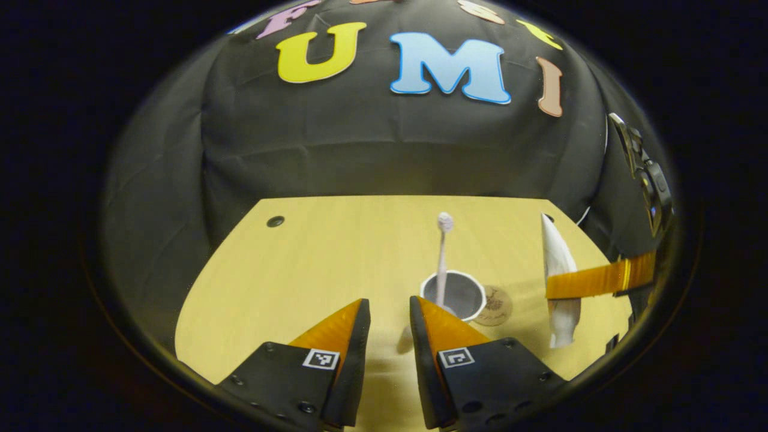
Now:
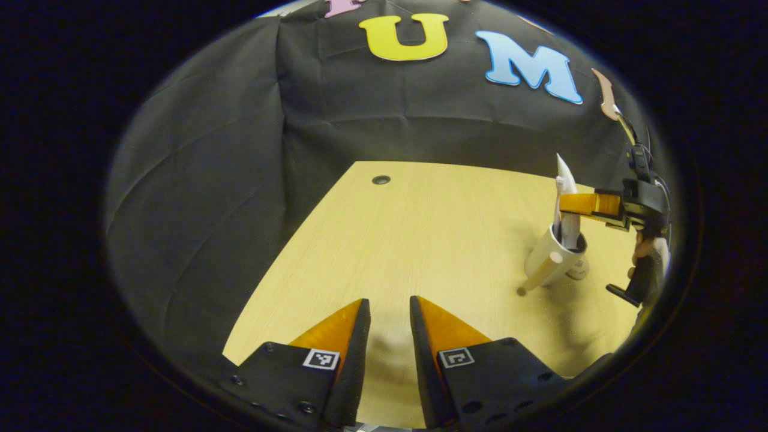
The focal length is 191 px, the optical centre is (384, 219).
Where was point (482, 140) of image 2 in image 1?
[386, 162]
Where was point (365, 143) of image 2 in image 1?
[270, 178]
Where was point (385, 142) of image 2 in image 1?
[287, 175]
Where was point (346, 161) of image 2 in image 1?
[255, 198]
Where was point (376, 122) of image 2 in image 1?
[278, 155]
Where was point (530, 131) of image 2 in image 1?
[443, 145]
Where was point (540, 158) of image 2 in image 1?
[453, 175]
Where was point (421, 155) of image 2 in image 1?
[323, 186]
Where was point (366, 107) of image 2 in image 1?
[268, 139]
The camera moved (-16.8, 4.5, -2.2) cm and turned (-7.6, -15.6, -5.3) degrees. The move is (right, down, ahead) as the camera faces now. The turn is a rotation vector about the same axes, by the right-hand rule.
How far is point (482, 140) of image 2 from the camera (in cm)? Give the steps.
In image 1: (386, 162)
Lens distortion: too large to triangulate
Depth by eye ≈ 59.0 cm
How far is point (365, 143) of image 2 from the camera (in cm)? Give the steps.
In image 1: (270, 178)
Lens distortion: too large to triangulate
Depth by eye ≈ 74.8 cm
